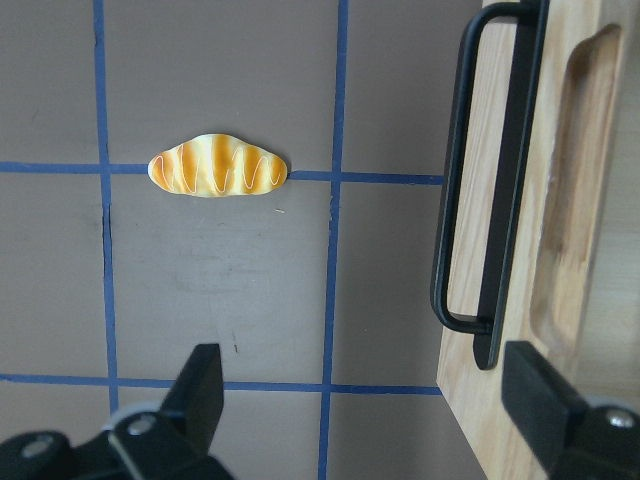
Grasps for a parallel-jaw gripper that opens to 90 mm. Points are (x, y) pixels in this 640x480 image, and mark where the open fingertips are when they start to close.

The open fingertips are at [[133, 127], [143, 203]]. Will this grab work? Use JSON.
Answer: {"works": false, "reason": "misses"}

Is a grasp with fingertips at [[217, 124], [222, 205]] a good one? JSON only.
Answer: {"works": true}

